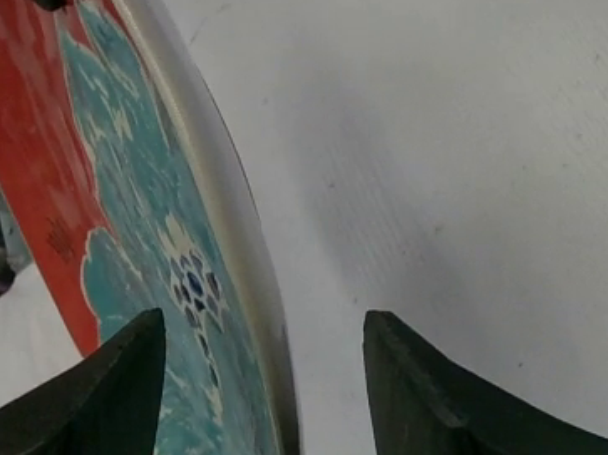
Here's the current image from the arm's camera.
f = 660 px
Give me the range from the camera to the spot at [54, 51]. A rough figure will do. -> 18 cm.
Can you tell me which is farther away, the spot at [101, 201] or the spot at [585, 199]? -> The spot at [585, 199].
Can you estimate how far the spot at [101, 201] is from the spot at [397, 34]? A rough figure will do. -> 27 cm.
how much further back is the spot at [397, 34] compared to the spot at [545, 116]
A rough figure will do. -> 6 cm.
which is deeper the spot at [437, 412] or the spot at [501, 256] -> The spot at [501, 256].
